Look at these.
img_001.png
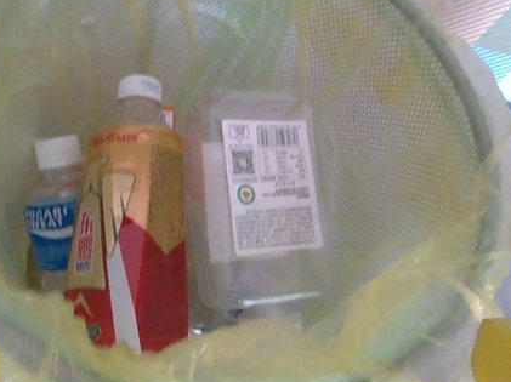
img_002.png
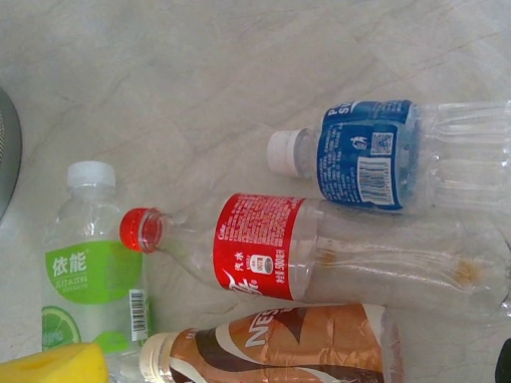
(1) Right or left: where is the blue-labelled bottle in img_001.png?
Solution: Left
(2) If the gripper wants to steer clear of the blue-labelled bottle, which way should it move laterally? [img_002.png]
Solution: Left
